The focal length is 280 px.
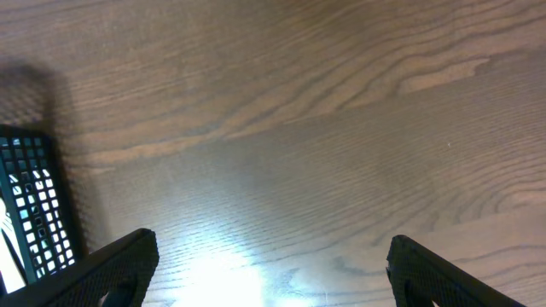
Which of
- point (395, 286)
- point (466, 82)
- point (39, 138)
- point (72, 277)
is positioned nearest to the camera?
point (72, 277)

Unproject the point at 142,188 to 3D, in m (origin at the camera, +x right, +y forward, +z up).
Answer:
(-0.159, 0.343, -0.046)

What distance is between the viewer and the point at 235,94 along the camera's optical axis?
0.34 metres

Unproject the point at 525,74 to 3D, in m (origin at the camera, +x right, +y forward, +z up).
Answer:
(0.320, 0.345, 0.098)

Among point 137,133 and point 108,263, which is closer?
point 108,263

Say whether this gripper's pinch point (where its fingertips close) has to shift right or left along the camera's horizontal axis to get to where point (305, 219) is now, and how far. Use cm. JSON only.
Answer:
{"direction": "right", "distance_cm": 4.5}

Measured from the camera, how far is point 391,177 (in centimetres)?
34.9

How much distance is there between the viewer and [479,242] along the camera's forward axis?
357mm

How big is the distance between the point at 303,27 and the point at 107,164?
294 millimetres

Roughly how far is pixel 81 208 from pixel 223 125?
20.5 centimetres

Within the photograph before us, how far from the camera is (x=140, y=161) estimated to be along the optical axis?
34.1cm

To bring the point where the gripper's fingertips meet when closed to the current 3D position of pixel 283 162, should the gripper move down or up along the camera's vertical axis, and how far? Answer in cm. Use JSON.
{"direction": "up", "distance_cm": 2.2}

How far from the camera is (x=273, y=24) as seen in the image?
13.18 inches

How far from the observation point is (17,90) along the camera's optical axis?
33.2 centimetres

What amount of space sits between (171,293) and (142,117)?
0.744ft

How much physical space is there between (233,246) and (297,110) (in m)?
0.19

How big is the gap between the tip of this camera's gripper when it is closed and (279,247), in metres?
0.27

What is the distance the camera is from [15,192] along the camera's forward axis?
0.27m

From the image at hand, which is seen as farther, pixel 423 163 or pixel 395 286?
pixel 423 163

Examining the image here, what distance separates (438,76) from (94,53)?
0.42 meters

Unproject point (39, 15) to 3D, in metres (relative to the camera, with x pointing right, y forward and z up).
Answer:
(-0.276, 0.327, 0.163)

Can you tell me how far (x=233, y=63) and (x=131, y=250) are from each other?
0.949ft

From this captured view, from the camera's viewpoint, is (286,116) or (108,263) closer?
(108,263)

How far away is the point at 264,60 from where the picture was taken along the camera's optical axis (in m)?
0.34

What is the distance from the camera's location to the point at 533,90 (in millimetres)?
346

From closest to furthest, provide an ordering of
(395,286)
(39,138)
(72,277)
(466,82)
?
(72,277), (395,286), (39,138), (466,82)

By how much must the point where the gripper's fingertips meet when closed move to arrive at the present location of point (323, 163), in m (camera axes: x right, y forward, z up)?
(0.067, 0.252, 0.021)
